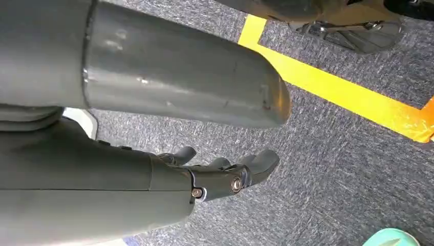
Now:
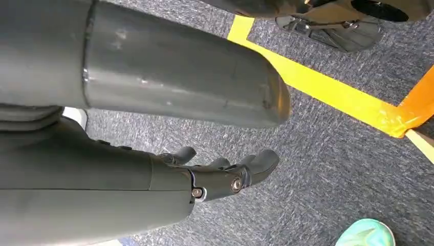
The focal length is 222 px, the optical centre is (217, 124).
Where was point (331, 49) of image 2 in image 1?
[347, 52]
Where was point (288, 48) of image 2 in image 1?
[301, 52]
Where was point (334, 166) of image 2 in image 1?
[353, 173]
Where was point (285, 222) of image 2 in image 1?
[301, 231]
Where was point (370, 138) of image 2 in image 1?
[391, 143]
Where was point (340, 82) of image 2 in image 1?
[358, 85]
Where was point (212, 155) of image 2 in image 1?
hidden
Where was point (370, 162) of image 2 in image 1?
[392, 168]
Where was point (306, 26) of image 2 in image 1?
[321, 29]
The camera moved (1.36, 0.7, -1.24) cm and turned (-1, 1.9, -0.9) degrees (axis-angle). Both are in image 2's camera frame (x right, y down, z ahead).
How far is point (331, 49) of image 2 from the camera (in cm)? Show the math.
Match in image 1: (347, 52)
Lens distortion: small
Without the rotation = (347, 52) rotated by (1, -1.9, 0.9) degrees = (339, 51)
Parallax in x = 339 − 331 = 8 px, too small to triangulate
Depth by eye ≈ 53.0 cm
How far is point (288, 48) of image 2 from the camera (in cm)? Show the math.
Match in image 1: (301, 52)
Lens distortion: small
Without the rotation = (301, 52) rotated by (1, -1.9, 0.9) degrees = (294, 50)
Parallax in x = 294 − 288 = 6 px, too small to triangulate
Depth by eye ≈ 58.1 cm
